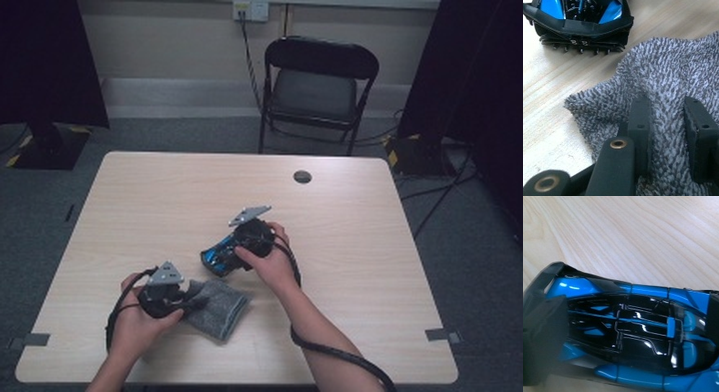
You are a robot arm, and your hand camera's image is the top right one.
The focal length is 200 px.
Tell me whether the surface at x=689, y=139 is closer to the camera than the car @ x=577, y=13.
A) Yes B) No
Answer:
A
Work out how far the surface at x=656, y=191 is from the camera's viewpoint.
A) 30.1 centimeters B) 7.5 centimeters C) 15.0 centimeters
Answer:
B
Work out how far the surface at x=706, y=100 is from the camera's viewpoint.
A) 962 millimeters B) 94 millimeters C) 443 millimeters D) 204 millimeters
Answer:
B
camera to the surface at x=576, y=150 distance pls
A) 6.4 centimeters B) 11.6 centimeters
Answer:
B
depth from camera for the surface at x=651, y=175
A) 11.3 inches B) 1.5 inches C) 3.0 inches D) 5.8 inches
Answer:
C
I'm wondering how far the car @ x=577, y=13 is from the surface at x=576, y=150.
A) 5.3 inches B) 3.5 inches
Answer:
B
